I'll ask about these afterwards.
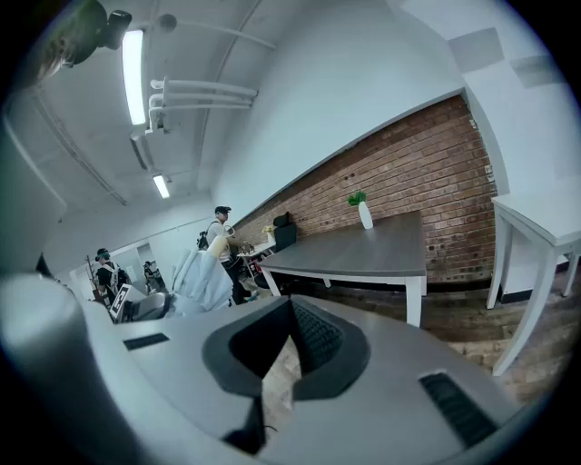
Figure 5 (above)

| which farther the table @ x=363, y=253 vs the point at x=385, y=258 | The table @ x=363, y=253. |
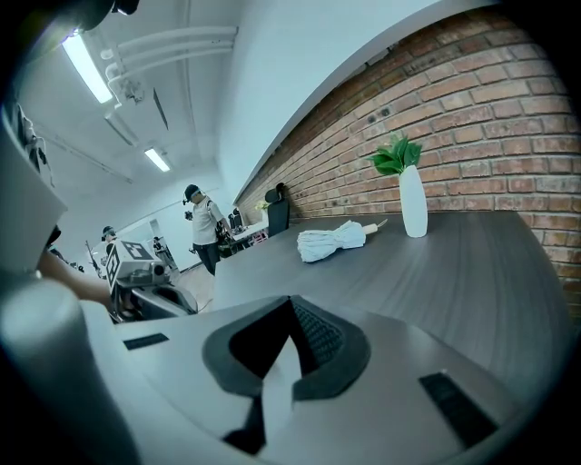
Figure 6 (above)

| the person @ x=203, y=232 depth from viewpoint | 151.9 cm. |
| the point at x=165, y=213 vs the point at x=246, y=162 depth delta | 174.6 cm. |
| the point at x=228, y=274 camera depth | 57.9 cm. |
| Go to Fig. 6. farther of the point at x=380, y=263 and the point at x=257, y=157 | The point at x=257, y=157. |
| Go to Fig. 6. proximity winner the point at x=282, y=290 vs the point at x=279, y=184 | The point at x=282, y=290. |
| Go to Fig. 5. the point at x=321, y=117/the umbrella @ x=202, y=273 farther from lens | The point at x=321, y=117. |
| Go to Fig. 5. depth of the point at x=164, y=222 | 344.2 cm. |
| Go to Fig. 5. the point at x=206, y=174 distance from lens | 352.3 cm. |
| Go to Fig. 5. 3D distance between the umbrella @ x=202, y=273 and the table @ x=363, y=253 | 63.5 cm. |
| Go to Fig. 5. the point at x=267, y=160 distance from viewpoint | 169.9 cm. |
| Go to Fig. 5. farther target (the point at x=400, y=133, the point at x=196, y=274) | The point at x=400, y=133. |
